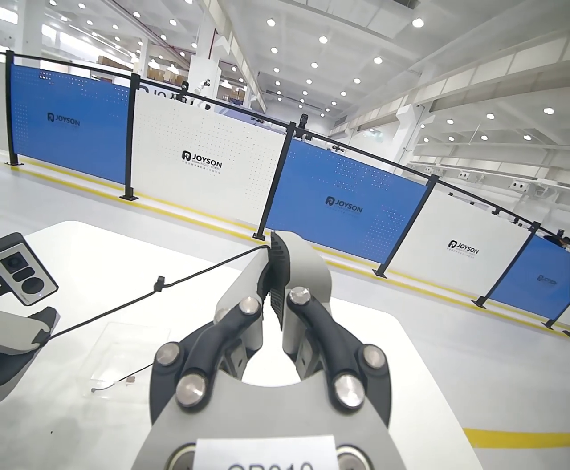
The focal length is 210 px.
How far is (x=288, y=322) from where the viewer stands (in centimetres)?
8.5

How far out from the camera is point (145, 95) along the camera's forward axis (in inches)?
72.11

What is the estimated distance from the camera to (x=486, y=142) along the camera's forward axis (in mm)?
3816

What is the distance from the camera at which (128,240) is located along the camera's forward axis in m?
0.58

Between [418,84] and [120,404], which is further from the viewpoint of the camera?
[418,84]

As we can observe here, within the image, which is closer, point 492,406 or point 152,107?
point 492,406

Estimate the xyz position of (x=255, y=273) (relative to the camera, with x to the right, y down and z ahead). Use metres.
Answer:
(-0.011, 0.019, 0.105)

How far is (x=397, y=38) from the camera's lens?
3.10 metres

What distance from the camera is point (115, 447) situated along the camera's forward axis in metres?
0.22

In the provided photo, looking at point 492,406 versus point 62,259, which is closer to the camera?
point 62,259

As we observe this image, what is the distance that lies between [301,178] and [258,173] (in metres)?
0.41

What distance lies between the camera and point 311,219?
2.24 meters

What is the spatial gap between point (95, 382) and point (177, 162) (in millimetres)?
2117

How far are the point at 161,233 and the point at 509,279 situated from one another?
3768mm

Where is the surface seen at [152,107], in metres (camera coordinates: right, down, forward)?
(-1.138, -1.160, 1.864)

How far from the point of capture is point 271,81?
4959mm

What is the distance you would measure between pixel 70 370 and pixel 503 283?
3634 millimetres

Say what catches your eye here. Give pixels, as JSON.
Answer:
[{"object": "clear plastic bag", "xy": [128, 351]}, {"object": "zip tie", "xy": [159, 284]}]
